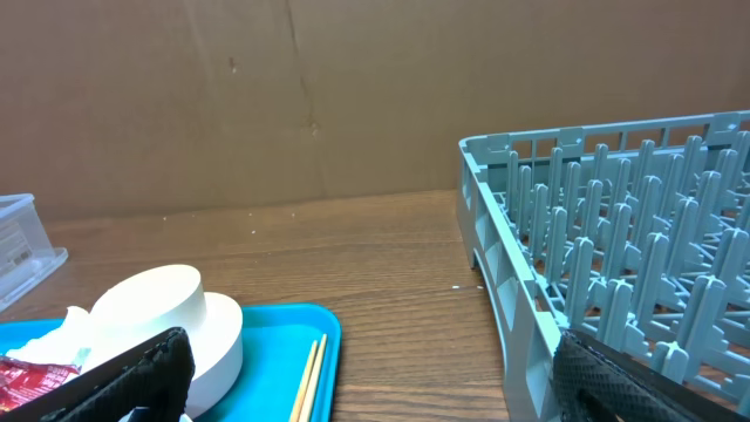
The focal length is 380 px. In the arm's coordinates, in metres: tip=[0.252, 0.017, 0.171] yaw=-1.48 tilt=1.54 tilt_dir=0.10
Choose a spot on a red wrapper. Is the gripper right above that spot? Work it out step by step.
Red wrapper: at (29, 380)
Spot straight below the gripper: below the image
Gap right in the image ≈ -0.308 m
Gap up in the image ≈ 0.147 m
Image right, in the arm's axes = (cos(yaw), sin(yaw)) = (cos(-1.48), sin(-1.48)) = (0.091, -0.996)
Image up, in the arm's axes = (-sin(yaw), cos(yaw)) = (0.996, 0.091)
Move = gap right × image right + gap up × image up = -0.308 × (0.091, -0.996) + 0.147 × (0.996, 0.091) = (0.118, 0.320) m
New position = tip + move = (0.252, 0.017) + (0.118, 0.320) = (0.370, 0.337) m
Length of the move = √(0.118² + 0.320²) = 0.341 m
Lined up (within 0.02 m)? 0.341 ≥ 0.02, so no
